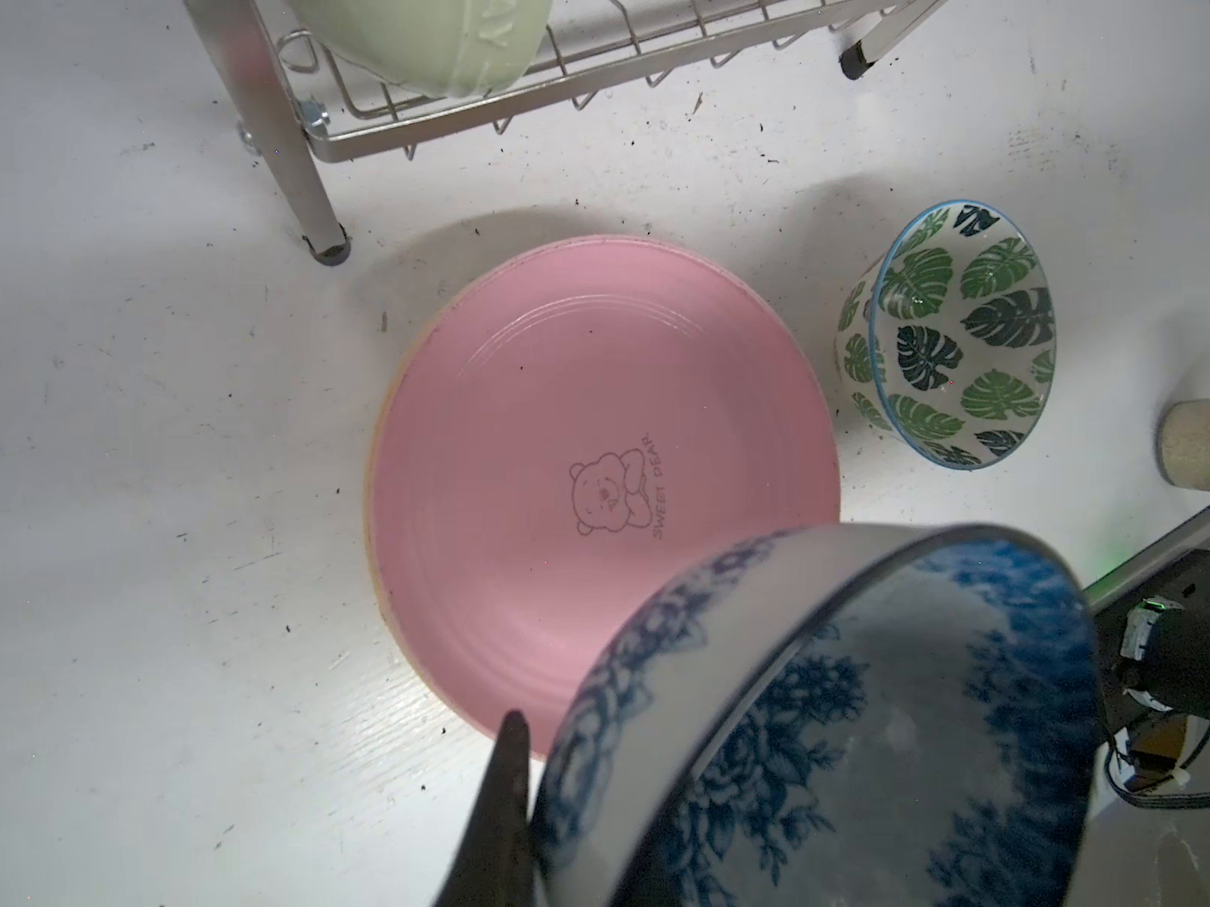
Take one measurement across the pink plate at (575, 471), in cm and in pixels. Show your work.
Real span ≈ 19.4 cm
Edges: (385, 616), (770, 310)
Apparent span = √((770 - 385)² + (616 - 310)²) = 492 px
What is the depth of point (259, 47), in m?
0.110
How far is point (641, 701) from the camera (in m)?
0.061
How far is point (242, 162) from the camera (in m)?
0.208
